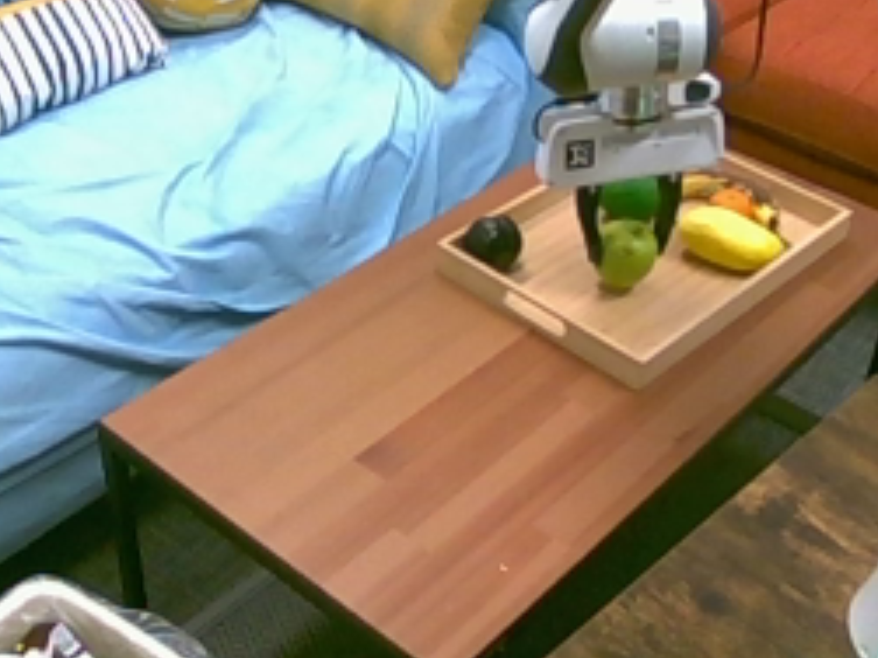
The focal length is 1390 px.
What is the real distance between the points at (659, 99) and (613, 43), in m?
0.154
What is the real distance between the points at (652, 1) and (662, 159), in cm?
22.4
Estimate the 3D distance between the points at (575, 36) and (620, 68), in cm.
6.5
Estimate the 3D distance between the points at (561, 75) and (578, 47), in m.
0.038
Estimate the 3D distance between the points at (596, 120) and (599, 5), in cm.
24.0
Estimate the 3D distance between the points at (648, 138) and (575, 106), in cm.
8.6
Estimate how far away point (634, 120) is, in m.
1.412
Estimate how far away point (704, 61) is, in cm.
128.6
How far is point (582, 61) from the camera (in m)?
1.256
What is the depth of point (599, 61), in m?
1.261
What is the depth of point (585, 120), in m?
1.412
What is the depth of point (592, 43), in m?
1.243
